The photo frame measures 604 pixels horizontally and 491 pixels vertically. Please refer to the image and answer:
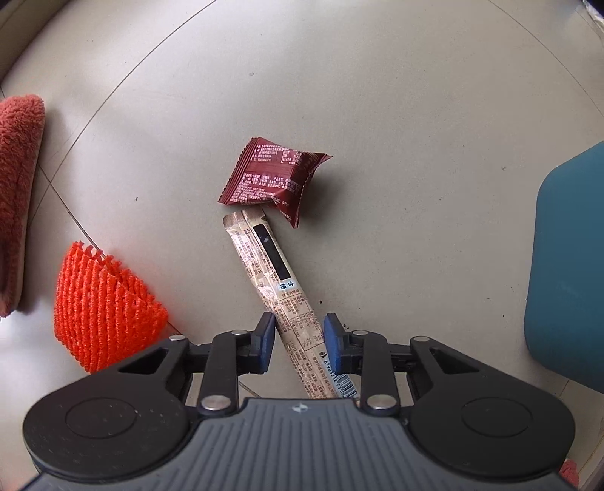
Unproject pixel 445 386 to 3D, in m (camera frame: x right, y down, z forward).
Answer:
(0.039, 0.036, 0.061)

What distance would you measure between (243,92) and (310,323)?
192mm

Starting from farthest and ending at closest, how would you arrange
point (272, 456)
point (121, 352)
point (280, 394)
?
point (280, 394) > point (121, 352) > point (272, 456)

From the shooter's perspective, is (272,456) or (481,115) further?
(481,115)

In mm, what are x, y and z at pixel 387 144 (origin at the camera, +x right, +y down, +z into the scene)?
(70, -85, 203)

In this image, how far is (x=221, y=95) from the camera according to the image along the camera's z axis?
209 mm

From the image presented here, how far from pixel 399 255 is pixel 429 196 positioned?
0.177 feet

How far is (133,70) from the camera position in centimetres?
21.5

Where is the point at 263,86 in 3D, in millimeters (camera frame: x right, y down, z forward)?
(-31, -141, 209)

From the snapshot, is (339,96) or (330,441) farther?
(339,96)

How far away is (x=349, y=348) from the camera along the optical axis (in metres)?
0.101

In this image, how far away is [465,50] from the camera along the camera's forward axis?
212mm

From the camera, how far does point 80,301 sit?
0.155 meters

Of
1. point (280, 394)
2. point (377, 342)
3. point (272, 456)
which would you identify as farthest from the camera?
point (280, 394)

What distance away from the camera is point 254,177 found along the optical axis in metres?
0.194

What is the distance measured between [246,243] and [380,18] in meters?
0.278

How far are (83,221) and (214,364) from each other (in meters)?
0.225

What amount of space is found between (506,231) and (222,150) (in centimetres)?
25.0

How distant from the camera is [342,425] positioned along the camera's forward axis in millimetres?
52

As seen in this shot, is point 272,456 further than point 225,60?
No

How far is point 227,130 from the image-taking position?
0.677 ft

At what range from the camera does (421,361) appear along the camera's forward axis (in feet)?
0.254

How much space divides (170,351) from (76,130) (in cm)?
29.0
